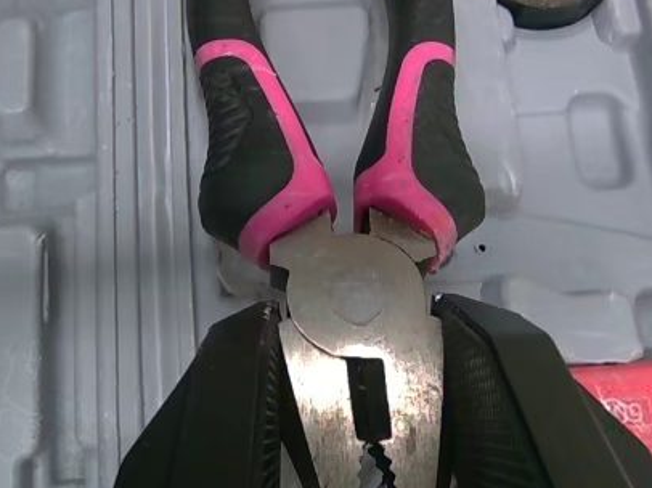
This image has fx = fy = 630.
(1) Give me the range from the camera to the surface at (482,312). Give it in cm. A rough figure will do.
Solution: About 9 cm.
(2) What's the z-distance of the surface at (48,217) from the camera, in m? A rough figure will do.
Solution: About 0.15 m.
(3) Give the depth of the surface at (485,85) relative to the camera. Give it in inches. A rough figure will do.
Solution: About 6 in.
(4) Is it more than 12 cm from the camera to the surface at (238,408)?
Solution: No.
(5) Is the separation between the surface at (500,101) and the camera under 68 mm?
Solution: No.
